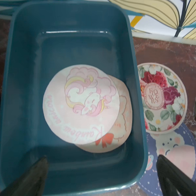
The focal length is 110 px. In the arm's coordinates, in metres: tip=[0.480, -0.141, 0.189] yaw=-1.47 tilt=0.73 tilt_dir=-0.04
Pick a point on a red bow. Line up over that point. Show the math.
Red bow: at (106, 140)
Where the gripper would land: (93, 139)
Offset right in the picture: about 0.031 m
Offset up in the picture: about -0.001 m
Picture right, in the arm's axes = (cos(yaw), sin(yaw)) = (cos(-1.47), sin(-1.47)) = (0.101, -0.995)
Picture up, in the arm's axes = (-sin(yaw), cos(yaw)) = (0.995, 0.101)
Move = offset right * picture right + offset up * picture up = 0.031 * (0.101, -0.995) + (-0.001) * (0.995, 0.101) = (0.002, -0.031) m
Target = tip + move = (0.480, -0.141) + (0.002, -0.031) = (0.482, -0.172) m
Distance to move = sqrt(0.002^2 + (-0.031)^2) = 0.031 m
Lined up before the move (within 0.02 m)? 0.031 >= 0.02, so no
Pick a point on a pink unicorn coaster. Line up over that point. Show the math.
Pink unicorn coaster: at (81, 104)
Where the gripper would land: (93, 139)
Offset right in the picture: about -0.029 m
Offset up in the picture: about 0.074 m
Picture right, in the arm's axes = (cos(yaw), sin(yaw)) = (cos(-1.47), sin(-1.47)) = (0.101, -0.995)
Picture up, in the arm's axes = (-sin(yaw), cos(yaw)) = (0.995, 0.101)
Move = offset right * picture right + offset up * picture up = -0.029 * (0.101, -0.995) + 0.074 * (0.995, 0.101) = (0.071, 0.036) m
Target = tip + move = (0.480, -0.141) + (0.071, 0.036) = (0.551, -0.105) m
Distance to move = sqrt(0.071^2 + 0.036^2) = 0.080 m
Lined up before the move (within 0.02 m)? 0.080 >= 0.02, so no
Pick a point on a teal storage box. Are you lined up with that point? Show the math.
Teal storage box: at (4, 101)
Where the gripper would land: (93, 139)
Offset right in the picture: about -0.157 m
Offset up in the picture: about 0.066 m
Picture right, in the arm's axes = (cos(yaw), sin(yaw)) = (cos(-1.47), sin(-1.47)) = (0.101, -0.995)
Picture up, in the arm's axes = (-sin(yaw), cos(yaw)) = (0.995, 0.101)
Move = offset right * picture right + offset up * picture up = -0.157 * (0.101, -0.995) + 0.066 * (0.995, 0.101) = (0.050, 0.163) m
Target = tip + move = (0.480, -0.141) + (0.050, 0.163) = (0.530, 0.022) m
Distance to move = sqrt(0.050^2 + 0.163^2) = 0.170 m
Lined up (within 0.02 m)? 0.170 >= 0.02, so no
